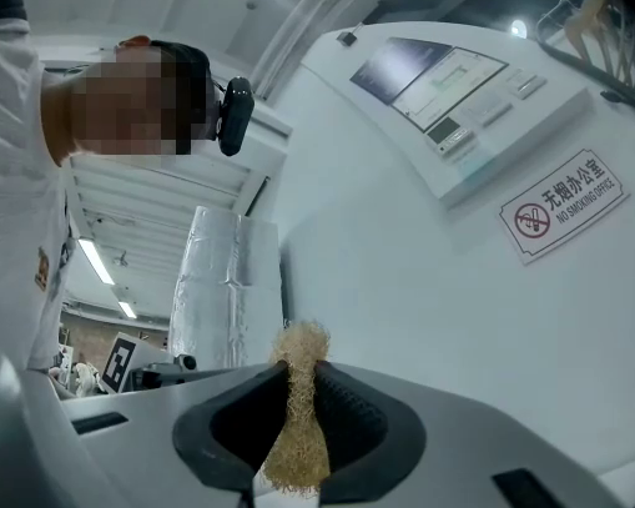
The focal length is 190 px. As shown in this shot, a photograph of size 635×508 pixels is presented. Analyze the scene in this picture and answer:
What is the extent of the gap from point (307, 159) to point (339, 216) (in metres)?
0.53

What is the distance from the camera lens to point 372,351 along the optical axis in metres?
0.41

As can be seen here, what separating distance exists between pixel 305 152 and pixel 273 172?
1.362ft

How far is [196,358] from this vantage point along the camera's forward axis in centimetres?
40.0

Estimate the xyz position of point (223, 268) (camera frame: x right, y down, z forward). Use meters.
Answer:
(-0.318, 0.048, 0.593)

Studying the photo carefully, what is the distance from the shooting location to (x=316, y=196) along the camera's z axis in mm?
799

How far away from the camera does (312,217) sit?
30.55 inches

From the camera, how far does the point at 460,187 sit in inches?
12.70

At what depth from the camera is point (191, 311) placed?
461mm

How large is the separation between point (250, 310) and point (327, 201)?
489 millimetres

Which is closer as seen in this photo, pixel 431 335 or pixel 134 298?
pixel 431 335

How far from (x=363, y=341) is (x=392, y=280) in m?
0.17

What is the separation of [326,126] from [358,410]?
3.708 feet

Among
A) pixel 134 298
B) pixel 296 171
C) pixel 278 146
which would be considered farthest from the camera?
pixel 134 298

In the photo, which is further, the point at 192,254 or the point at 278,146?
the point at 278,146

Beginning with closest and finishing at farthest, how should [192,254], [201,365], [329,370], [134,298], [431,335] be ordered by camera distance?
[329,370]
[431,335]
[201,365]
[192,254]
[134,298]

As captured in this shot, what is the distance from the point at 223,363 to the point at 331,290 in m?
0.38

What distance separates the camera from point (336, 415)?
75 mm

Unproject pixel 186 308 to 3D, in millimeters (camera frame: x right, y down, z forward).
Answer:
(-378, 155, 457)

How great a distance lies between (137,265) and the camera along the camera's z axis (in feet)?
7.22

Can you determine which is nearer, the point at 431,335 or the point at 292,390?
the point at 292,390

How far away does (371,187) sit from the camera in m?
0.56

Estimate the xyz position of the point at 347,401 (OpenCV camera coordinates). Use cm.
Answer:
(1.4, 6.4, 6.9)
